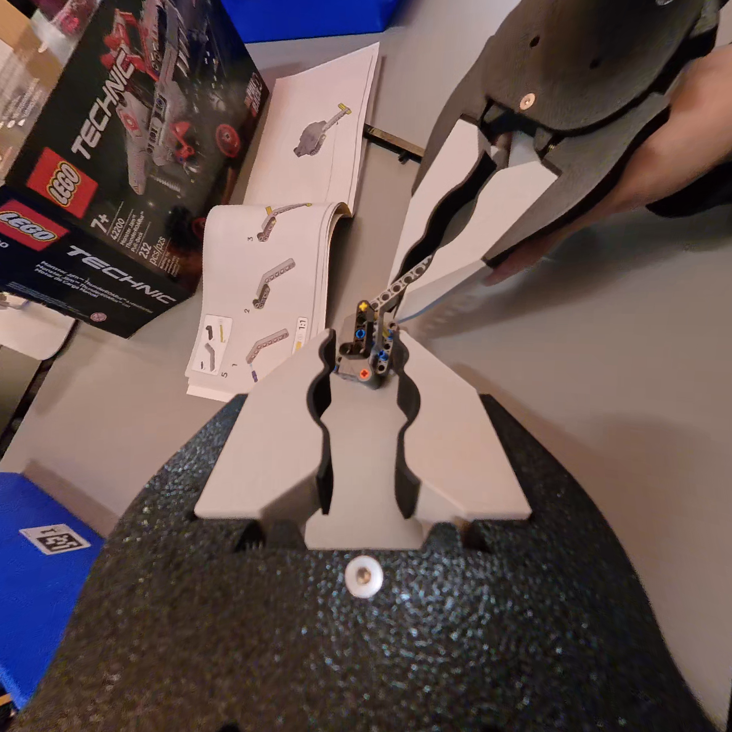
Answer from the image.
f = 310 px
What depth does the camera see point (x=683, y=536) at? 159 mm.
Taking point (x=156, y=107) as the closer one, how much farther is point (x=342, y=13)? 76 mm.
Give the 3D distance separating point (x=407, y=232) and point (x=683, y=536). 216 mm.
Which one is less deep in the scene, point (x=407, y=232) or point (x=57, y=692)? Point (x=57, y=692).
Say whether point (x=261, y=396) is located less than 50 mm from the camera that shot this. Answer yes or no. No.
